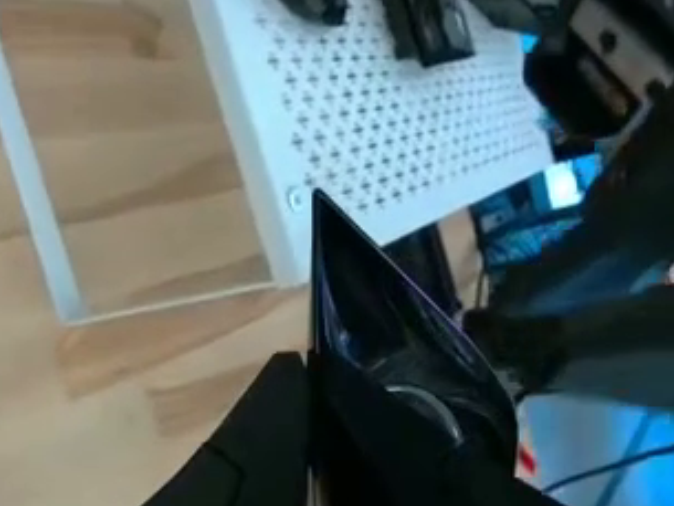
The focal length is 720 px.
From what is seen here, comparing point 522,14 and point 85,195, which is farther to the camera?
point 522,14

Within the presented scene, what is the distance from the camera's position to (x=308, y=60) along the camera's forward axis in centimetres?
29.4

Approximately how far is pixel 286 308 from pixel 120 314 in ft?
0.474

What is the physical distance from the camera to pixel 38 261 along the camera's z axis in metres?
0.343

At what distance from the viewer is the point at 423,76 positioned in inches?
14.98

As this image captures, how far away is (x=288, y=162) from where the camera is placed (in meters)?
0.268

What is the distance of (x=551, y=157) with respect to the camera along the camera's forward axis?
1.718 feet

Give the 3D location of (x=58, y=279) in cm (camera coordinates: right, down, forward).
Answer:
(-14.1, 1.3, 35.0)

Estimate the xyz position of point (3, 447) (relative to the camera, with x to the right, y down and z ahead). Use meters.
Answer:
(-0.151, 0.088, 0.309)

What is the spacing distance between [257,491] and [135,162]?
1.210ft

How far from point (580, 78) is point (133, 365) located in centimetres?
26.5

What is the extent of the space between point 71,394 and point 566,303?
0.275 m

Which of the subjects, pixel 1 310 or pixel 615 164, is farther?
pixel 1 310

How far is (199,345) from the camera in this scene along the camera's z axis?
16.61 inches

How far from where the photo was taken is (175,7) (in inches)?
18.21

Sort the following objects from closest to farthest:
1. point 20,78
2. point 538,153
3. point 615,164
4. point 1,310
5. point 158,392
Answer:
point 615,164
point 1,310
point 20,78
point 158,392
point 538,153

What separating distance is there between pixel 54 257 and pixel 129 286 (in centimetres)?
4.9

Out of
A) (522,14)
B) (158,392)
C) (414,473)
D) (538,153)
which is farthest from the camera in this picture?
(538,153)

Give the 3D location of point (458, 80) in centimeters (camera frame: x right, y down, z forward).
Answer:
(6.7, -9.7, 41.7)

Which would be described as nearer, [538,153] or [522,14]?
[522,14]

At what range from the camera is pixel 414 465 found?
0.071 metres

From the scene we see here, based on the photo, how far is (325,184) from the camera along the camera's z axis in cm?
28.7

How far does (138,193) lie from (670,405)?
1.063 feet
